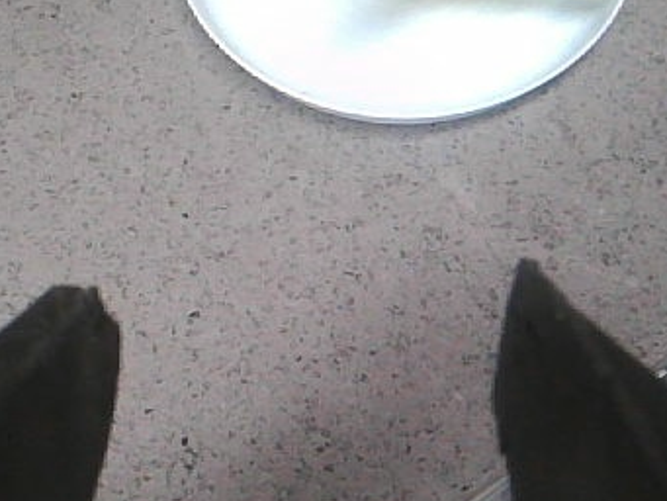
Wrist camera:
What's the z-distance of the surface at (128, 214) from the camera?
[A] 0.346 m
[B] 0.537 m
A
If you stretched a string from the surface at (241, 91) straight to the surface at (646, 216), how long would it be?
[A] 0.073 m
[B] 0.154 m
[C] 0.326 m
B
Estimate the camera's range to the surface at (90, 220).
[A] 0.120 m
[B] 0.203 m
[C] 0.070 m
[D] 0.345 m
D
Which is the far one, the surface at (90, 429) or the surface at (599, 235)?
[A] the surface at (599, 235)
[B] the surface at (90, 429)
A
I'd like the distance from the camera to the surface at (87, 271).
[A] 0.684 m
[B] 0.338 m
B
